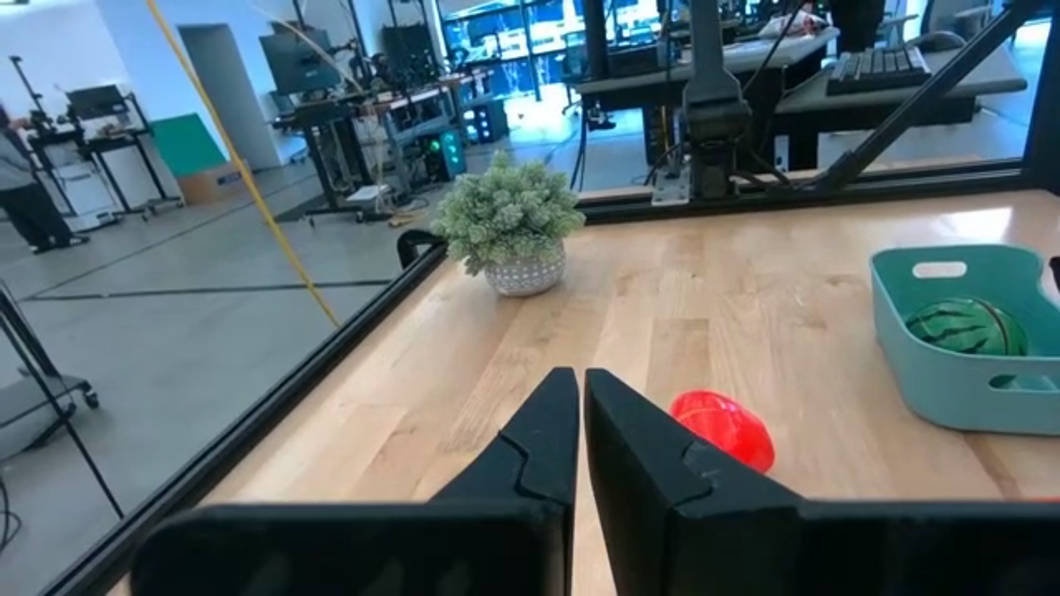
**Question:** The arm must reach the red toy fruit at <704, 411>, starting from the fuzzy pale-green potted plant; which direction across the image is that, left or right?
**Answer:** right

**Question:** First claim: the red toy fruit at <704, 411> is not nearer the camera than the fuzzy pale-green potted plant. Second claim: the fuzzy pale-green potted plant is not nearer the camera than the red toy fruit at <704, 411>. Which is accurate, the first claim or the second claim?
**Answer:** the second claim

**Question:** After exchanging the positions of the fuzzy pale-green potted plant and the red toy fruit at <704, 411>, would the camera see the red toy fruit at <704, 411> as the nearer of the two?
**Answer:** no

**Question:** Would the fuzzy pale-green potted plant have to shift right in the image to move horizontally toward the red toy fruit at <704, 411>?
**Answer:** yes

